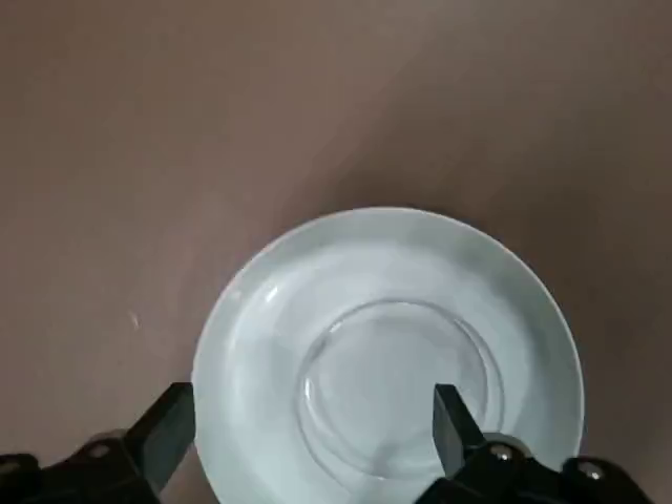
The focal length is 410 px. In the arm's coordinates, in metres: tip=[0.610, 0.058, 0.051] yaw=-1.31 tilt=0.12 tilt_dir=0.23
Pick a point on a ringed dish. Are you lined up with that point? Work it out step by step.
Ringed dish: pixel (386, 356)
Spot straight below the gripper: (322, 359)
Offset right in the image ~ 0.031 m
Offset up in the image ~ 0.001 m
Image right, in the arm's axes = (cos(yaw), sin(yaw)) = (cos(-1.31), sin(-1.31)) = (0.258, -0.966)
Image up, in the arm's axes = (-sin(yaw), cos(yaw)) = (0.966, 0.258)
Move = offset right * image right + offset up * image up = 0.031 * (0.258, -0.966) + 0.001 * (0.966, 0.258) = (0.009, -0.030) m
New position = tip + move = (0.610, 0.058) + (0.009, -0.030) = (0.619, 0.028) m
Distance to move = sqrt(0.009**2 + (-0.030)**2) = 0.031 m
Lined up (within 0.02 m)? 0.031 >= 0.02, so no
